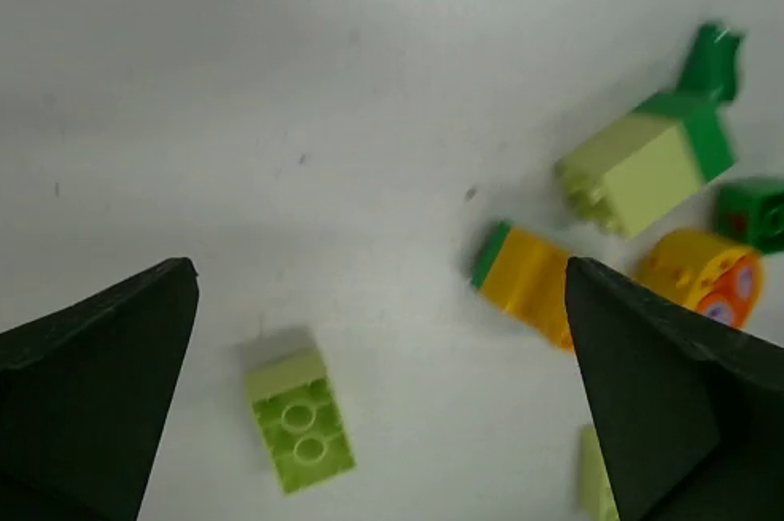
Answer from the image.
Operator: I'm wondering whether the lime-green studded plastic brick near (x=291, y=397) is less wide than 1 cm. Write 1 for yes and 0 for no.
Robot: 0
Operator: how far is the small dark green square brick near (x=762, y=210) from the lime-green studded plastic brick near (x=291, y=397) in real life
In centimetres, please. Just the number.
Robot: 22.2
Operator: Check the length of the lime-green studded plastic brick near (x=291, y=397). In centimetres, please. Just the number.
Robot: 5.0
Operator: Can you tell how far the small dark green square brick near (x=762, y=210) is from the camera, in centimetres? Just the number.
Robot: 28.1
